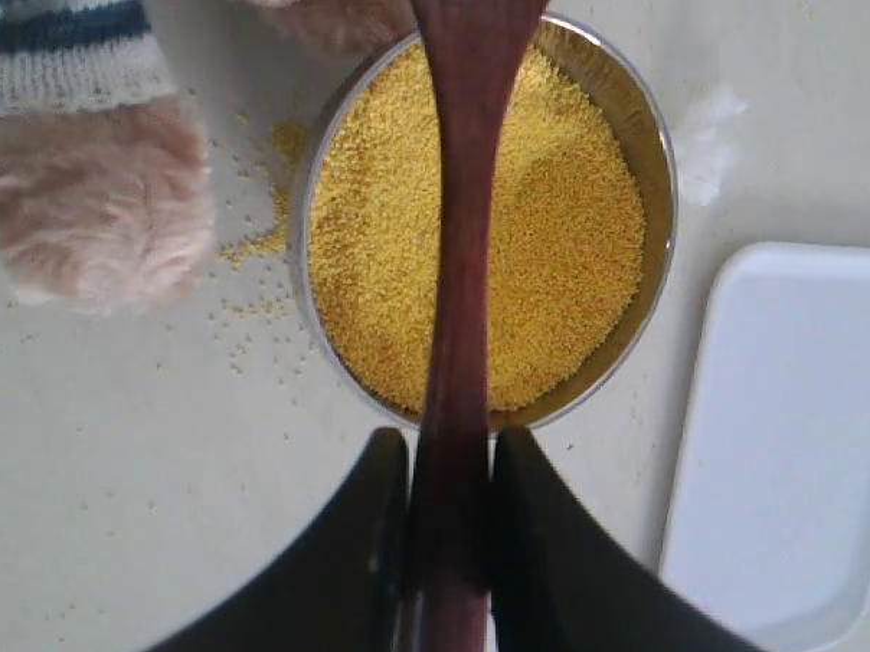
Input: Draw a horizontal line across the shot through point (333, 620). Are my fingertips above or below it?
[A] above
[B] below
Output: A
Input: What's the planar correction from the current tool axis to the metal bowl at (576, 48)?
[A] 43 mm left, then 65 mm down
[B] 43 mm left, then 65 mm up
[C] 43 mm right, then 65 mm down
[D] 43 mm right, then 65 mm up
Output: D
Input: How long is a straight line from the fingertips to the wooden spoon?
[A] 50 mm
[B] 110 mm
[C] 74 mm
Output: C
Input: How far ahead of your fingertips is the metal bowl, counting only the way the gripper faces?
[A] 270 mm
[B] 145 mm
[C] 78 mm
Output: B
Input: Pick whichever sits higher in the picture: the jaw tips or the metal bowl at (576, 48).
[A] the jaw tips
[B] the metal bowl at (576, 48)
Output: B
